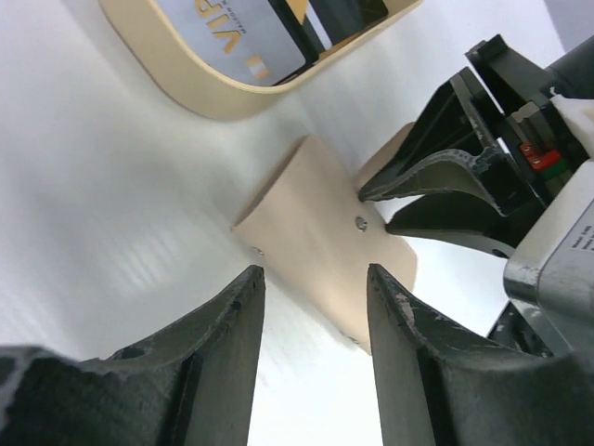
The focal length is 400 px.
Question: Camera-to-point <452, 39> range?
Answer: approximately 325 millimeters

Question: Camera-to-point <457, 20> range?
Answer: approximately 333 millimeters

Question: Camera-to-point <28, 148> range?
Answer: approximately 157 millimeters

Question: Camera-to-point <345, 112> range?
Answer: approximately 247 millimeters

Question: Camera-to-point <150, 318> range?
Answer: approximately 170 millimeters

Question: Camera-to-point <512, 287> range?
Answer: approximately 84 millimeters

